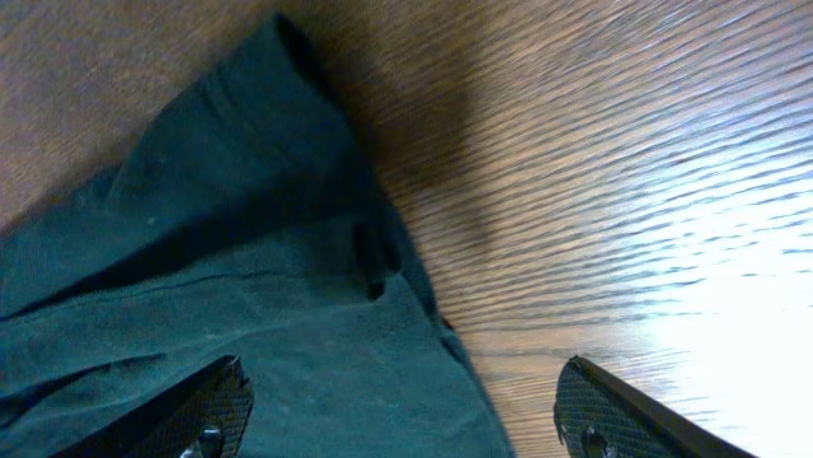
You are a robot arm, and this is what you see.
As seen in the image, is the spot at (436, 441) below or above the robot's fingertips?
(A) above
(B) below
(B)
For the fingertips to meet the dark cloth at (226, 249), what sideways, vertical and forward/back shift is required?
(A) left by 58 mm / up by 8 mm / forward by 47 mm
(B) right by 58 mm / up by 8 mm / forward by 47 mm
(A)
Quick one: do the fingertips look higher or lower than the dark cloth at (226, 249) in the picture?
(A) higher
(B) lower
(B)
